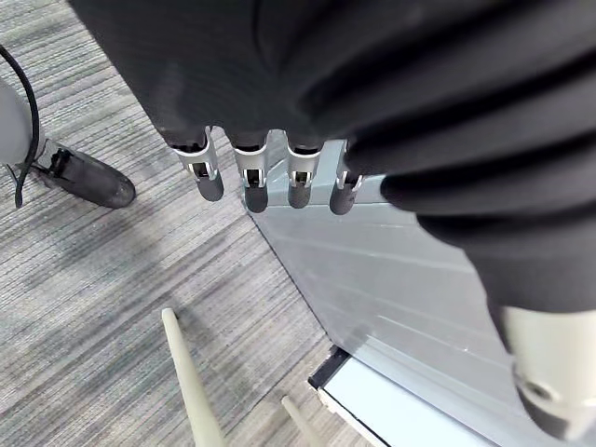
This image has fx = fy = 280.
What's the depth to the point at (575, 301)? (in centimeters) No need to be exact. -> Looks like 6 cm.
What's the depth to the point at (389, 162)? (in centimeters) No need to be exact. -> Looks like 7 cm.
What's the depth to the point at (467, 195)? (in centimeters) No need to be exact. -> Looks like 6 cm.
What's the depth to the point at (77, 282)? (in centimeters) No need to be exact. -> Looks like 51 cm.
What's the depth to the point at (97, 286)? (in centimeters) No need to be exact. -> Looks like 52 cm.
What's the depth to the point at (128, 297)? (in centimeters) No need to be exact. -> Looks like 54 cm.
